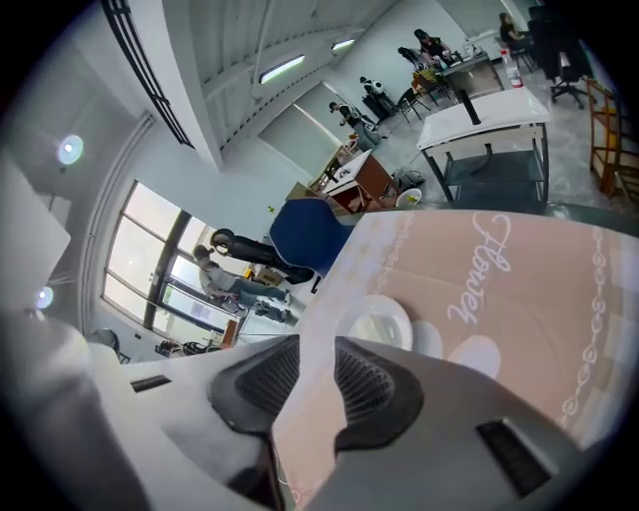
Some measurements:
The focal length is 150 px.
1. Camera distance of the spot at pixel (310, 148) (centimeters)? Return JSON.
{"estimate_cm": 330.9}
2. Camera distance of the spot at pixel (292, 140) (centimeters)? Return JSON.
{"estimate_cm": 309.8}
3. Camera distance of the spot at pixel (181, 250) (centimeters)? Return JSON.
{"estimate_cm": 273.5}
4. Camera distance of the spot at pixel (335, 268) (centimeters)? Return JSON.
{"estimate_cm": 39.9}
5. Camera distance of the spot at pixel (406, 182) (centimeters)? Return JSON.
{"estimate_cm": 141.7}
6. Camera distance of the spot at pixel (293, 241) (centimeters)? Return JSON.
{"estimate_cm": 87.9}
